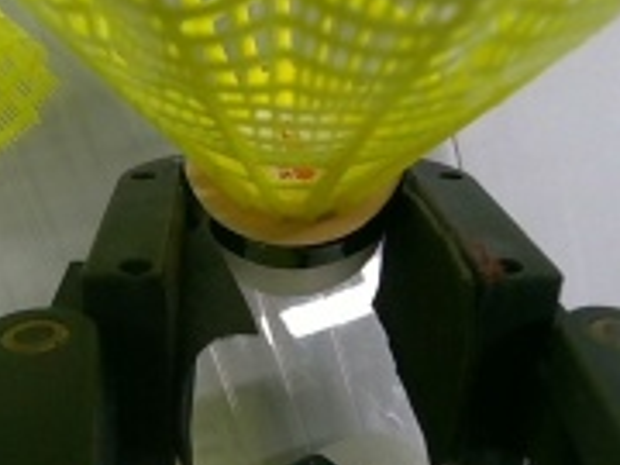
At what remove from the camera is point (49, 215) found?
0.117 meters

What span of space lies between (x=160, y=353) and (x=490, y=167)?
0.080m

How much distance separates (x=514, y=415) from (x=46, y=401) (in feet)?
0.167

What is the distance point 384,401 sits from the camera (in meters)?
0.141

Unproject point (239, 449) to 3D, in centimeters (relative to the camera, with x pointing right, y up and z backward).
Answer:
(-1.3, -4.0, -13.4)

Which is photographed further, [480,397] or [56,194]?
[56,194]

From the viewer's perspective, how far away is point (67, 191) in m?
0.117

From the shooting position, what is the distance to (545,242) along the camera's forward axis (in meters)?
0.144

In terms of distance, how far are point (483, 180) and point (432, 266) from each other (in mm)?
52

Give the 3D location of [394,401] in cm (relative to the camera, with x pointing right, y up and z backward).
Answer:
(1.6, -3.2, -14.2)

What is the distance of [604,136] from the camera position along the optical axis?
0.143 metres

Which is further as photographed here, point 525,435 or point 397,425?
point 397,425

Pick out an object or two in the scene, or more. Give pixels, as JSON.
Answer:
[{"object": "yellow shuttlecock", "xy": [280, 25]}]

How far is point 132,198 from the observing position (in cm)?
9.6

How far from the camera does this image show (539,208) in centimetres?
14.2

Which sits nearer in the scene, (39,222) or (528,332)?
(528,332)

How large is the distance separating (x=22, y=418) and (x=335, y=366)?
0.080m

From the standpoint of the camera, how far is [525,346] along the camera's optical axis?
0.082 meters
